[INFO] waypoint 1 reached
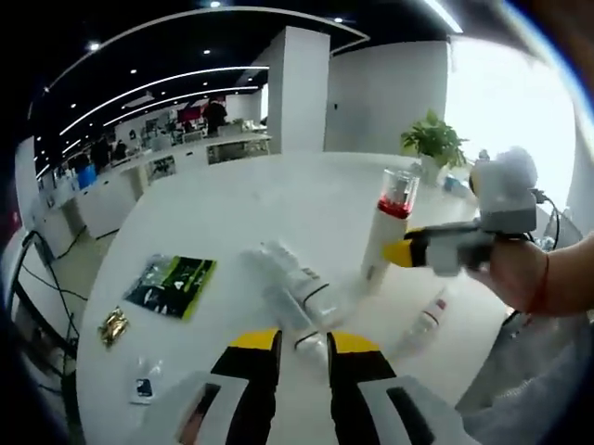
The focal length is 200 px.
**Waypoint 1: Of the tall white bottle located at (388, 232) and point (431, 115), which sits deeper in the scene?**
Point (431, 115).

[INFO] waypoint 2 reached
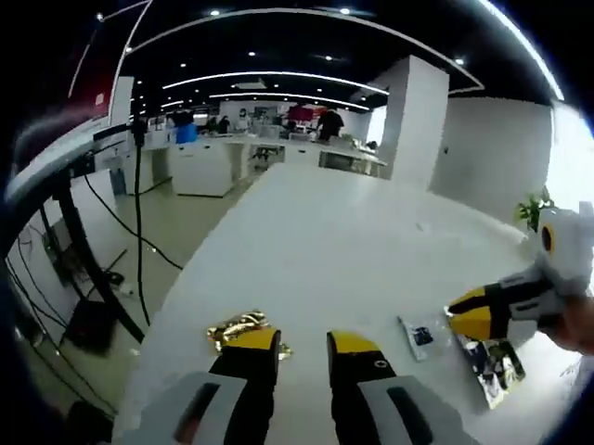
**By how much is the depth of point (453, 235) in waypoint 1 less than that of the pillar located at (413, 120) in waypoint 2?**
1786 mm.

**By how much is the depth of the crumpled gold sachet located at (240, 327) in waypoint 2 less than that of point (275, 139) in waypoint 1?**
2395 mm.

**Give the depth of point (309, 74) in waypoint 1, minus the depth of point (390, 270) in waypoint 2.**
1677 mm.

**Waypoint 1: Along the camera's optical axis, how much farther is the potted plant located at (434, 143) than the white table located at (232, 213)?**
Around 299 mm.

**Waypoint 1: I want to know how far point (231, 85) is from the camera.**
Around 3900 mm.

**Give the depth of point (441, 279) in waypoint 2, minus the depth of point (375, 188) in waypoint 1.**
-357 mm.

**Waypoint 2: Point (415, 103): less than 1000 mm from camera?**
Nope.

